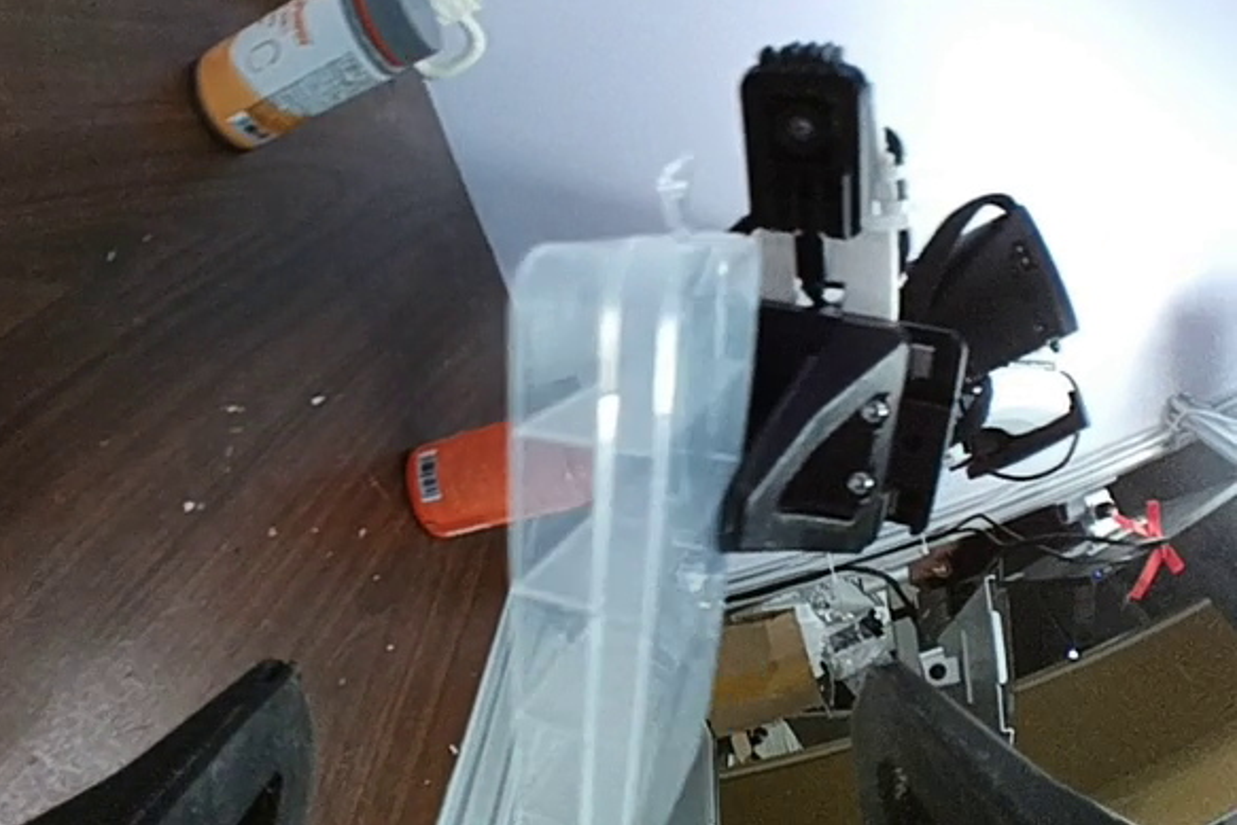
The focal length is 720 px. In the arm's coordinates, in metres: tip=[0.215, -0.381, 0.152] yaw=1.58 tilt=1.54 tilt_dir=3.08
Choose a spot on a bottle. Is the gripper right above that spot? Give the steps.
Bottle: pixel (361, 28)
Going straight down, the gripper lands at: (32, 752)
Gap right in the image: about -0.105 m (as if seen from straight overhead; perspective puts the point's pixel right of the landing spot)
Gap up in the image: about 0.234 m
Image right, in the arm's axes = (cos(yaw), sin(yaw)) = (cos(1.58), sin(1.58)) = (-0.009, 1.000)
Image up, in the arm's axes = (-sin(yaw), cos(yaw)) = (-1.000, -0.009)
Move = gap right * image right + gap up * image up = -0.105 * (-0.009, 1.000) + 0.234 * (-1.000, -0.009) = (-0.233, -0.107) m
New position = tip + move = (0.215, -0.381) + (-0.233, -0.107) = (-0.018, -0.488) m
Distance to move = sqrt((-0.233)^2 + (-0.107)^2) = 0.256 m
Lined up (within 0.02 m)? 0.256 >= 0.02, so no
